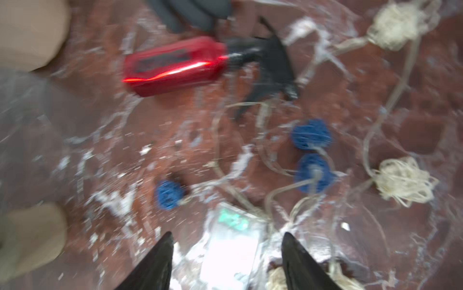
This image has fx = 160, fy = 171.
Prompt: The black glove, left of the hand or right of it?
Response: left

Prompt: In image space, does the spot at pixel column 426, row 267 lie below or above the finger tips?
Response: below

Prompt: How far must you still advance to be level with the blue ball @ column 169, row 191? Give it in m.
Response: approximately 0.083 metres

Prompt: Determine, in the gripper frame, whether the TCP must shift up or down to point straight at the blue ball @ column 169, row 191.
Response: down

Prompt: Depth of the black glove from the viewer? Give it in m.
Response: approximately 0.195 metres

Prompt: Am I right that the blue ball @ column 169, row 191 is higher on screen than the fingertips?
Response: yes

